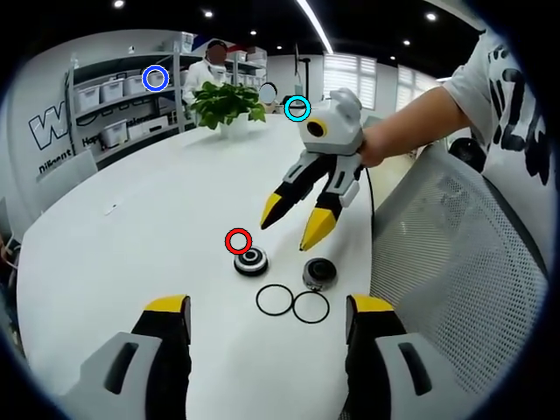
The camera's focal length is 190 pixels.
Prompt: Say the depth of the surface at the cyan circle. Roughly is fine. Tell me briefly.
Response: Somewhere near 1880 mm.

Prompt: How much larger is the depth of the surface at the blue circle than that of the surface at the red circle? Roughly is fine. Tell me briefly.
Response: Depth difference is 1108 mm.

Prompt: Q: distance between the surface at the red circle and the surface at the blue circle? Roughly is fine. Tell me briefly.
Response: roughly 2410 mm

